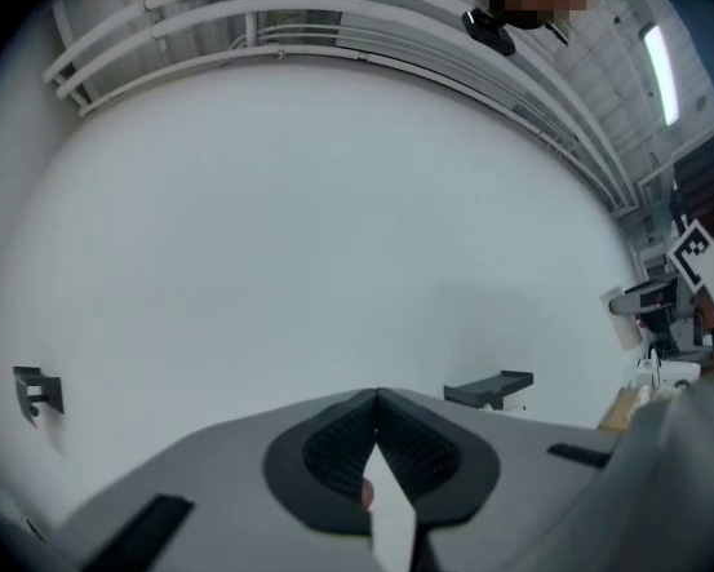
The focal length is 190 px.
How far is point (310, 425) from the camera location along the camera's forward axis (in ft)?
0.213

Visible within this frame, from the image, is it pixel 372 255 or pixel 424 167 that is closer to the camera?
pixel 372 255

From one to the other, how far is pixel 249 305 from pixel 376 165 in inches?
17.22

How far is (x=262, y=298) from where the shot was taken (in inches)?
12.49

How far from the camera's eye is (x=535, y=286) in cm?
45.9

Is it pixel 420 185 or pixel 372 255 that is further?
pixel 420 185

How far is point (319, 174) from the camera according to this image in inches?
16.34

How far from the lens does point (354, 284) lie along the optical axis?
1.160 ft

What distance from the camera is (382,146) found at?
0.490 metres

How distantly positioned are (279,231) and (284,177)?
0.145m

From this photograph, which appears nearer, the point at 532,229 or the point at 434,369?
the point at 434,369

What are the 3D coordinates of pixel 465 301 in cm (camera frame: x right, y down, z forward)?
(23.9, 3.3, 39.0)

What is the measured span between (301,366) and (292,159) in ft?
1.494

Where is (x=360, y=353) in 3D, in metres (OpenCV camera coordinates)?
(0.006, 0.115, 0.320)

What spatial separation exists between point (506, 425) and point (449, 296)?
1.187 feet

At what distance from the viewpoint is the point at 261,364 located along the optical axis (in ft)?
0.940

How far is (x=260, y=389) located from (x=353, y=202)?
40.1cm

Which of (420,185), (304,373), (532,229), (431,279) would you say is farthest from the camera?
(532,229)

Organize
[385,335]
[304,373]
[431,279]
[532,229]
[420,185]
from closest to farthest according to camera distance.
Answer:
[304,373] → [385,335] → [431,279] → [420,185] → [532,229]

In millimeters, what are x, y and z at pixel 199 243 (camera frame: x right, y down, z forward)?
(-306, -85, 322)

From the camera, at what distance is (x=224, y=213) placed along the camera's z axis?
0.348 m

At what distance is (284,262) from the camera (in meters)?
0.342

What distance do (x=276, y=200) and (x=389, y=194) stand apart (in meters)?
0.252
